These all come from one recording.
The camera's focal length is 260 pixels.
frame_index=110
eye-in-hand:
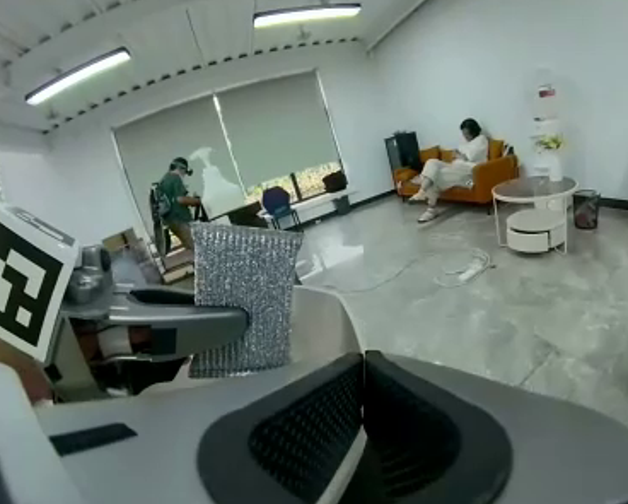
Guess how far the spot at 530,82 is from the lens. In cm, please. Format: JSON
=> {"value_cm": 153}
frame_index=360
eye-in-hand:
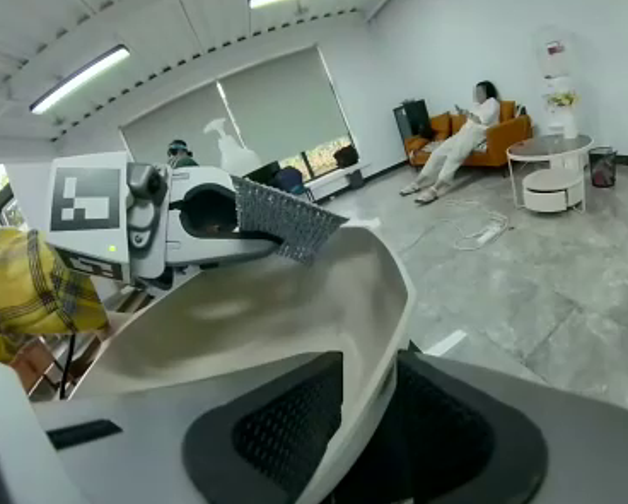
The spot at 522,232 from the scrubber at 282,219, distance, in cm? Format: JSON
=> {"value_cm": 173}
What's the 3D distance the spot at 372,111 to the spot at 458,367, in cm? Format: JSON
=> {"value_cm": 465}
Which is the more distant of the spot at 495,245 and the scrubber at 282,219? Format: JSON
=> {"value": "spot at 495,245"}
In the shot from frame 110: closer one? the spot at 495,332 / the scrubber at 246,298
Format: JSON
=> {"value": "scrubber at 246,298"}
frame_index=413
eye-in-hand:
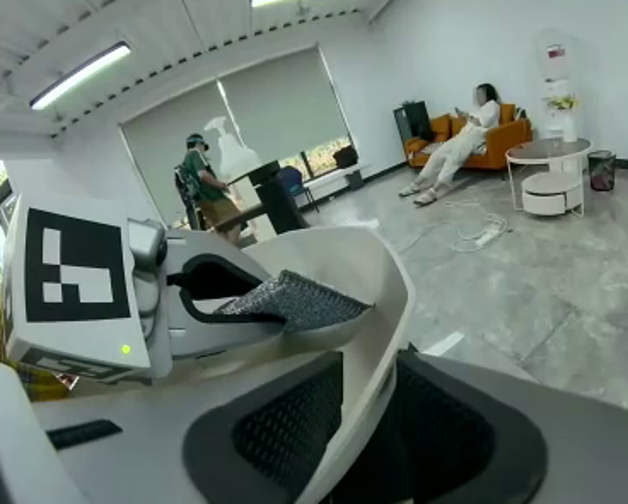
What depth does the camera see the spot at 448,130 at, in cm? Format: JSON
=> {"value_cm": 300}
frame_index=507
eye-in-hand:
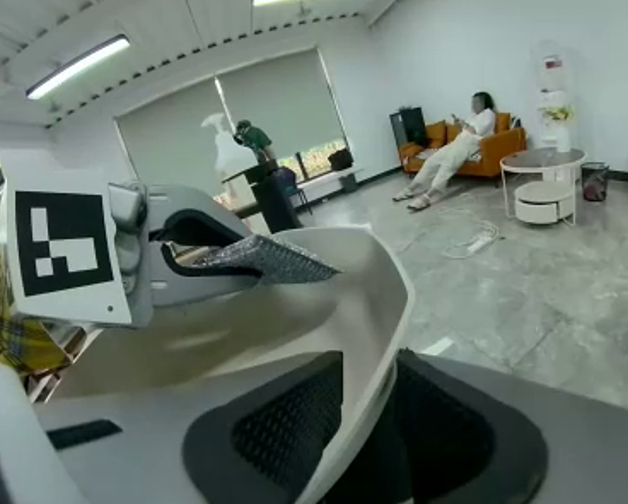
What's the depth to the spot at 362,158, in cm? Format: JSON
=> {"value_cm": 422}
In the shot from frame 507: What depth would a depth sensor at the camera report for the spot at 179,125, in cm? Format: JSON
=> {"value_cm": 358}
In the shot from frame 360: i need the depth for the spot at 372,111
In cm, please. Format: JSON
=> {"value_cm": 394}
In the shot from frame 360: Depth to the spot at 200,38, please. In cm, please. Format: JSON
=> {"value_cm": 274}
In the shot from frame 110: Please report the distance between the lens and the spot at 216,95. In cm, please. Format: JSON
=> {"value_cm": 356}
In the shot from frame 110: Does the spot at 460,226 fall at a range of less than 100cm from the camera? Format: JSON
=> {"value": false}
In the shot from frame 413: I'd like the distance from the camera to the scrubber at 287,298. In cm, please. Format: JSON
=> {"value_cm": 19}
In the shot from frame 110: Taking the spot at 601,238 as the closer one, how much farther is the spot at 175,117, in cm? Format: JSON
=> {"value_cm": 238}
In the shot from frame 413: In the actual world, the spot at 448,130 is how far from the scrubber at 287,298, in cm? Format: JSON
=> {"value_cm": 376}
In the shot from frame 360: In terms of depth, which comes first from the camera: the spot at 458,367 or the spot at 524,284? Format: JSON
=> {"value": "spot at 458,367"}
